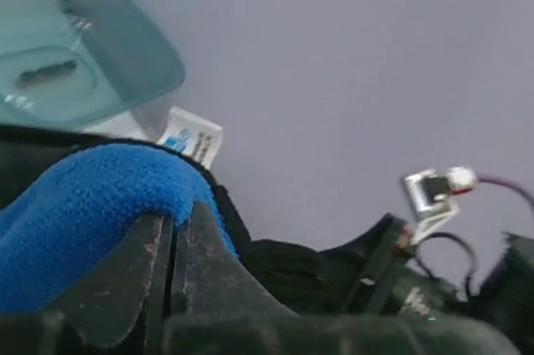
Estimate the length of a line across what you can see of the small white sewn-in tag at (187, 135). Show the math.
Actual span ≈ 8.7 cm
Endpoints: (167, 126), (217, 149)
Span in pixels = √((217 - 167)² + (149 - 126)²) = 55 px
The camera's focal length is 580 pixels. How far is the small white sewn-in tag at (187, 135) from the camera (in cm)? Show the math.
Depth = focal length × actual span / span in pixels = 580 × 8.7 / 55 = 91.7 cm
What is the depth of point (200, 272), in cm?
9.3
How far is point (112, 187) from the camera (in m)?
0.130
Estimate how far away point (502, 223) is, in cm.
70.0
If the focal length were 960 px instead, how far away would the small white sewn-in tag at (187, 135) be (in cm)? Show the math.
Depth = focal length × actual span / span in pixels = 960 × 8.7 / 55 = 151.9 cm
